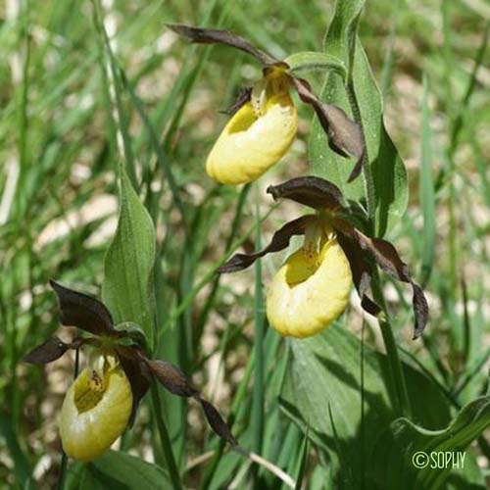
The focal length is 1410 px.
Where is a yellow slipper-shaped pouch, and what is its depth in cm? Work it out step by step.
Pixel: (310, 290)
Edges: (279, 332), (341, 248)
Apparent size = √((341 - 279)² + (332 - 248)²) = 104 px
Physical size ≈ 3.1 cm
Distance = focal length · physical size / apparent size = 1410 · 3.1 / 104 = 42.0 cm
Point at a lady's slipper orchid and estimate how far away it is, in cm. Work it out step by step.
Pixel: (108, 377)
Edges: (51, 281), (231, 444)
Apparent size = √((231 - 51)² + (444 - 281)²) = 243 px
Physical size ≈ 7.3 cm
Distance = focal length · physical size / apparent size = 1410 · 7.3 / 243 = 42.4 cm
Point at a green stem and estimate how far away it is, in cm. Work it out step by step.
Pixel: (375, 280)
Edges: (352, 45), (405, 416)
Apparent size = √((405 - 352)² + (416 - 45)²) = 375 px
Physical size ≈ 11.9 cm
Distance = focal length · physical size / apparent size = 1410 · 11.9 / 375 = 44.7 cm
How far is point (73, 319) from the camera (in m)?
0.422
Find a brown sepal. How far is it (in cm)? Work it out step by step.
Pixel: (391, 269)
Edges: (342, 220), (427, 318)
Apparent size = √((427 - 342)² + (318 - 220)²) = 130 px
Physical size ≈ 4.0 cm
Distance = focal length · physical size / apparent size = 1410 · 4.0 / 130 = 43.4 cm
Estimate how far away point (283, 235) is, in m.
0.454
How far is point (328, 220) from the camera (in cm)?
44.6
